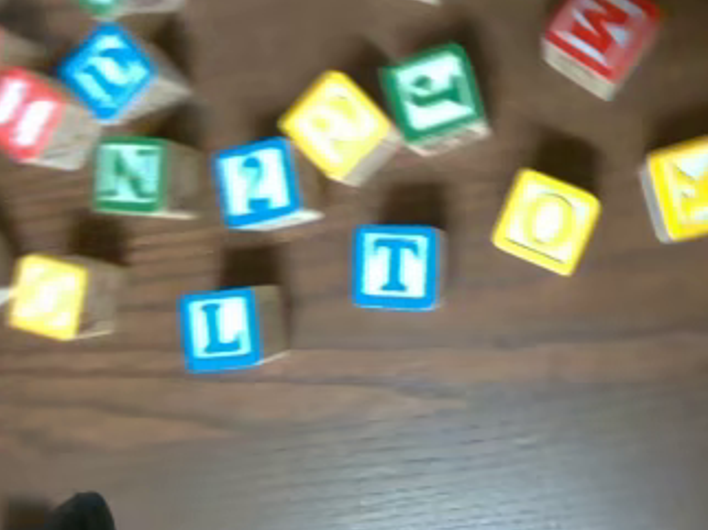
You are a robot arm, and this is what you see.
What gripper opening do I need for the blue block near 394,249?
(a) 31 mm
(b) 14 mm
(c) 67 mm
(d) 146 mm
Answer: a
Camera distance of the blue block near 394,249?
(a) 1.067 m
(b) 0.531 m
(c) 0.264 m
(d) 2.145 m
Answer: c
